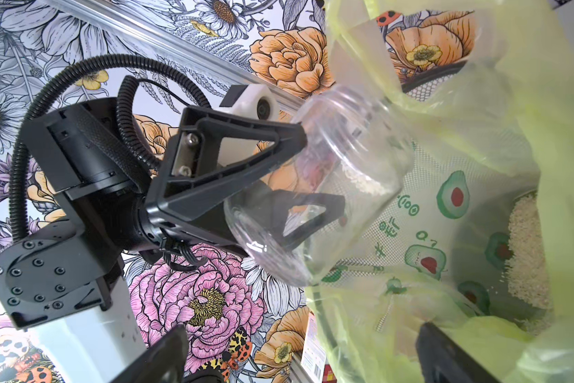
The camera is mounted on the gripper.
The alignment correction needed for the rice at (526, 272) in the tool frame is 280 mm right and 118 mm down.
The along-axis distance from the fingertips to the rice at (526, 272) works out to 163 mm.
